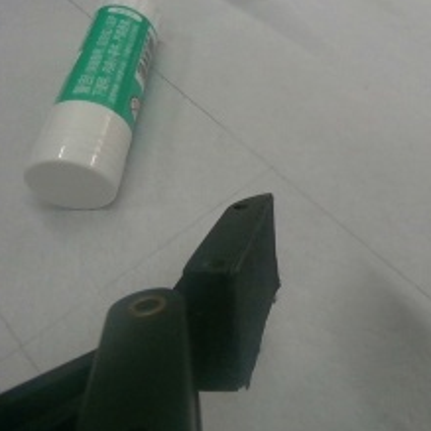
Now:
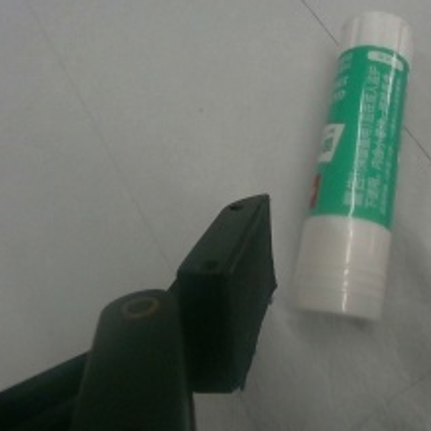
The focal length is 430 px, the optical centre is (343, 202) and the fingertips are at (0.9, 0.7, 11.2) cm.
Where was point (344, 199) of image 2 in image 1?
[73, 91]
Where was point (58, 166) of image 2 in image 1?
out of view
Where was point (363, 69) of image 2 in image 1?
[103, 18]
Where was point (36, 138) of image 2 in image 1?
out of view
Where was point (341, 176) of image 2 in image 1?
[74, 78]
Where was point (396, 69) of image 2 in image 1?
[134, 19]
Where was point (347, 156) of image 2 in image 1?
[81, 67]
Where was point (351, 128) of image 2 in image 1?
[88, 50]
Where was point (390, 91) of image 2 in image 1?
[126, 30]
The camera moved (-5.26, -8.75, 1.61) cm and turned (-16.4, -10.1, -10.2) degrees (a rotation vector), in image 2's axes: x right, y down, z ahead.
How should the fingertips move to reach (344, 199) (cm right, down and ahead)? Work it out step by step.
Same point in image 1: (73, 91)
Lens distortion: small
With the camera's turn undone = (73, 91) rotated by (16.4, 10.1, 10.2) degrees = (176, -81)
Shift in y = -81 - 199 = -280 px
Pixels from centre = -81 - 202 = -283 px
Depth = (focal length · move down - pixels from centre · move ahead) / shift = (430 · (-8.75) - (-283) · 1.61) / (-280) = (-3762.5 - (-455.63)) / (-280) = -3306.87 / (-280) = 11.8 cm
Right of the camera = (x - centre x) · depth / focal length = (344 - 343) · 11.8 / 430 = 0.0 cm
Down from the camera = (y - centre y) · depth / focal length = (199 - 202) · 11.8 / 430 = -0.1 cm
From the fingertips = (right, down, depth) - fingertips = (0.0, -0.1, 11.8) - (0.9, 0.7, 11.2) = (-0.9, -0.8, 0.6) cm
If I closed now, would that point be between the fingertips? maybe
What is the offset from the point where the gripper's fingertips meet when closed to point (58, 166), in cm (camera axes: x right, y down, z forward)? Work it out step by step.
Same point in image 1: out of view, so can't triangulate
Estimated depth ≈ 14.8 cm
Right of the camera = (x - centre x) · depth / focal length = (58 - 343) · 14.8 / 430 = -9.8 cm
Down from the camera = (y - centre y) · depth / focal length = (166 - 202) · 14.8 / 430 = -1.2 cm
From the fingertips = (right, down, depth) - fingertips = (-9.8, -1.2, 14.8) - (0.9, 0.7, 11.2) = (-10.7, -1.9, 3.6) cm
If I closed now, would that point be between the fingertips? no
